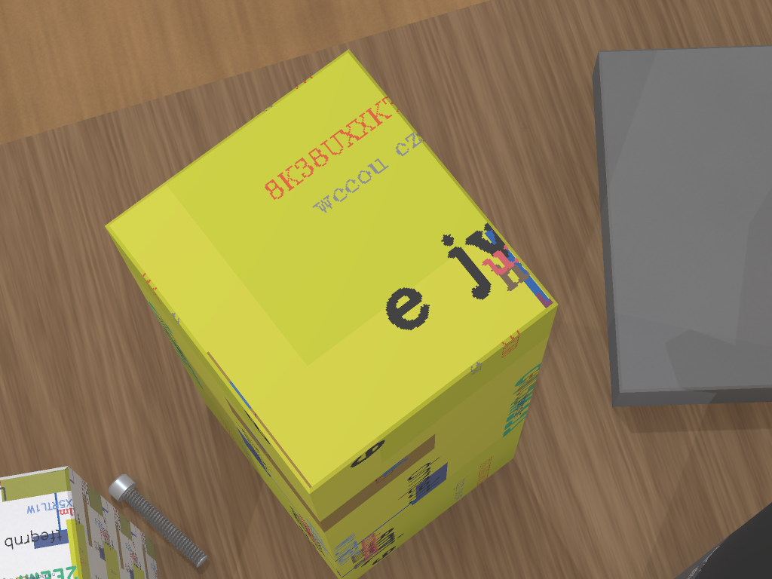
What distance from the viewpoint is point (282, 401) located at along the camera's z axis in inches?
15.59

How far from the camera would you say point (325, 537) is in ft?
1.52

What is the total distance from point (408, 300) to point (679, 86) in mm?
225

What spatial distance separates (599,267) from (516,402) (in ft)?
0.43

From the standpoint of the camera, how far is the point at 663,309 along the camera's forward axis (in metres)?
0.58

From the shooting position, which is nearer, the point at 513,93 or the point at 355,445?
the point at 355,445

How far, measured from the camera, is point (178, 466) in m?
0.59

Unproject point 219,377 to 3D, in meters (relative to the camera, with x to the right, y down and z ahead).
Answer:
(-0.035, 0.019, 0.400)

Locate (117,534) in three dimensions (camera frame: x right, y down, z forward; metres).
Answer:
(-0.072, 0.066, 0.509)

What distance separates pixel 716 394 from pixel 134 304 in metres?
0.19

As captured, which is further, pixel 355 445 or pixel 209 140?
pixel 209 140

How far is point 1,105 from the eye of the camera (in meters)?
0.63

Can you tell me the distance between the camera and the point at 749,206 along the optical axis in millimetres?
587

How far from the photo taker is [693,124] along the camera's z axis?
0.59 meters

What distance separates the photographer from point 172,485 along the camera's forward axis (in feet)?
1.95

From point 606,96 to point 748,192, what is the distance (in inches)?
2.12

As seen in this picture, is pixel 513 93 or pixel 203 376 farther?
pixel 513 93

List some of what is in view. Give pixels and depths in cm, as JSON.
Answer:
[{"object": "bolt", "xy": [155, 518], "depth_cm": 58.4}]
